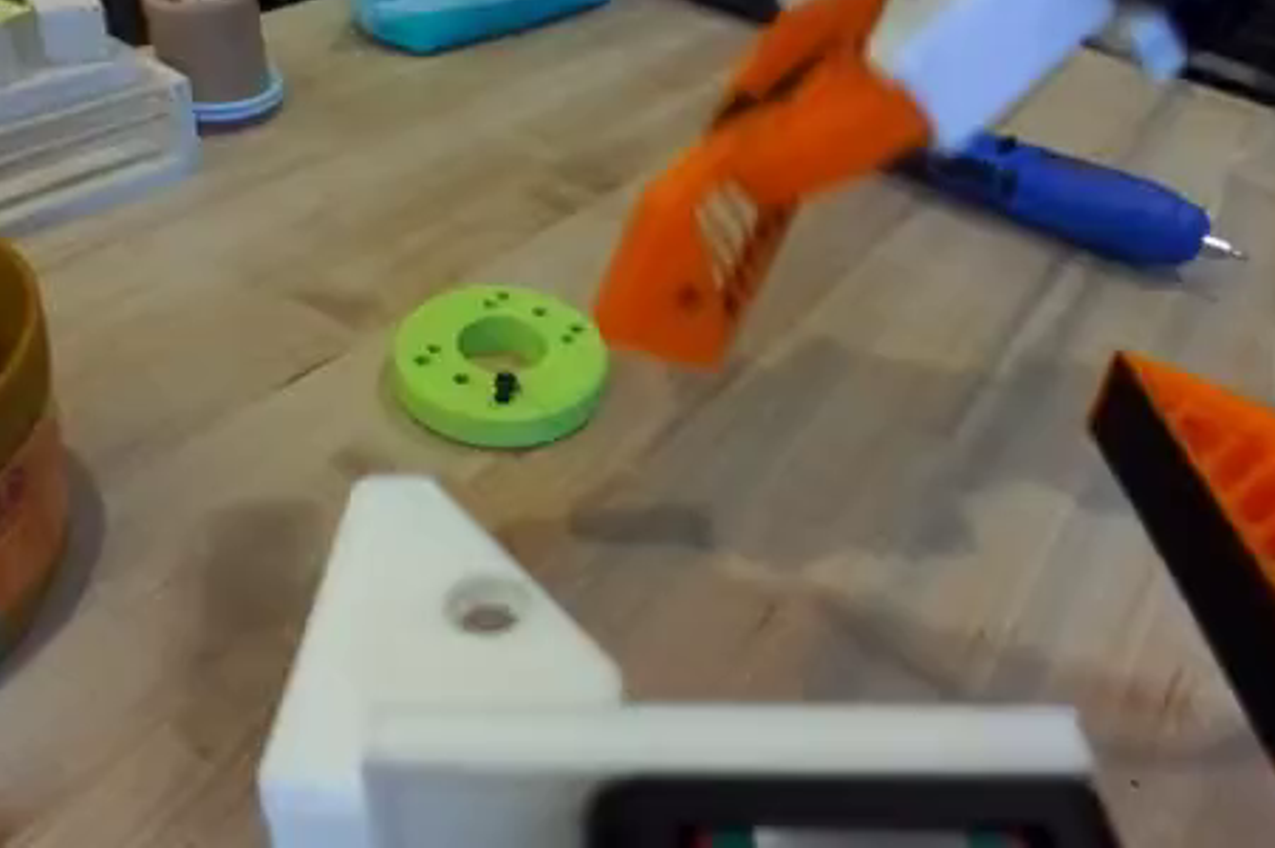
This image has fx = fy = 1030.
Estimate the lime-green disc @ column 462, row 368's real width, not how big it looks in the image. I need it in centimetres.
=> It's about 8.6 cm across.
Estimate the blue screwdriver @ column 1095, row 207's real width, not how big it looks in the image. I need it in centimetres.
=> It's about 4.3 cm across.
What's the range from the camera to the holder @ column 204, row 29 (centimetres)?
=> 54.7 cm or so.
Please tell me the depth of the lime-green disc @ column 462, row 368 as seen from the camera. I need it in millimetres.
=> 412 mm, roughly.
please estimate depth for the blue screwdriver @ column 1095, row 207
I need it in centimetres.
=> Estimated at 56.2 cm.
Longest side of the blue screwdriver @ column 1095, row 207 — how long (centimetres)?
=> About 17.5 cm.
